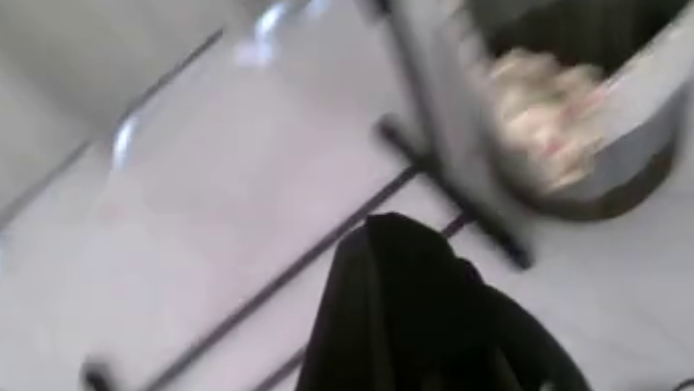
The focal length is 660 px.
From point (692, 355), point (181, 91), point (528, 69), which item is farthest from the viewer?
point (181, 91)

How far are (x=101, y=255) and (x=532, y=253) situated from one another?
2.807 ft

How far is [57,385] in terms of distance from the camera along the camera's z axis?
3.959 feet

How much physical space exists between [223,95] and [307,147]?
0.883 feet

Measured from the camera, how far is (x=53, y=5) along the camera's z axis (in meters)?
1.280

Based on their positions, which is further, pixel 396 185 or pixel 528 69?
pixel 396 185

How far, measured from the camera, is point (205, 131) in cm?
143.8

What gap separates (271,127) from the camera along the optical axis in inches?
54.69

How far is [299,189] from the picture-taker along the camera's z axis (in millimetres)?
1286

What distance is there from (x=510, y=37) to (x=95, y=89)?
0.871 m

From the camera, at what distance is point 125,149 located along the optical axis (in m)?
1.475

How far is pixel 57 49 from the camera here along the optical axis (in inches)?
52.38

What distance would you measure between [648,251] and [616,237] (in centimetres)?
5.2

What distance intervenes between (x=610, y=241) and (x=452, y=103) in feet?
1.343

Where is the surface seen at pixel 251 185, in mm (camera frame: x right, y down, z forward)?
(-193, -18, 1325)

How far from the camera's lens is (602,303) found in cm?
101.2

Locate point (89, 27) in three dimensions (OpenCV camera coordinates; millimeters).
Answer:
(-525, -341, 1353)

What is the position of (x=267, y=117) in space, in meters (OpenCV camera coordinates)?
(-0.169, -0.164, 1.409)

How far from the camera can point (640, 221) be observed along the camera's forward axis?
106.2 cm

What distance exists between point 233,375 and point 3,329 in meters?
0.551

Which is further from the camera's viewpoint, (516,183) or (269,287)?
(269,287)

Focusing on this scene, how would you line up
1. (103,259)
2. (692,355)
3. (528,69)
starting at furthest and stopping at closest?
(103,259), (692,355), (528,69)

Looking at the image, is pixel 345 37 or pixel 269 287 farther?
pixel 345 37
